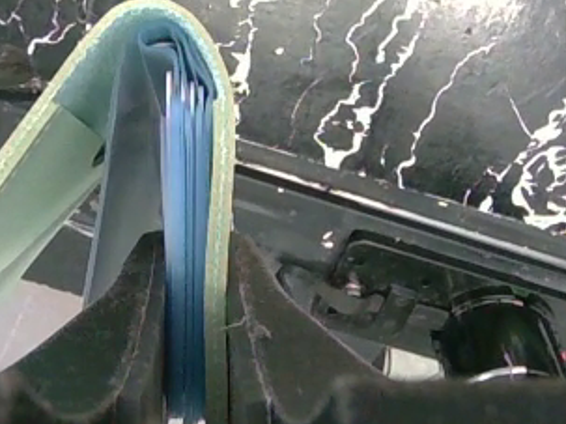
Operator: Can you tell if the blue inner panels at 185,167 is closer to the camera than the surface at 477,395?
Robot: no
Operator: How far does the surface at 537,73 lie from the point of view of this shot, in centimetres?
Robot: about 35.3 centimetres
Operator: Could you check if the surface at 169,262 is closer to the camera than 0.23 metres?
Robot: yes
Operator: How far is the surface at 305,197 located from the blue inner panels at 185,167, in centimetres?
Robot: about 29.2 centimetres
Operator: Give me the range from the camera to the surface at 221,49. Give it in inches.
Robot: about 13.7 inches
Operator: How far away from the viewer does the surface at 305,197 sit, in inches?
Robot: about 16.0 inches
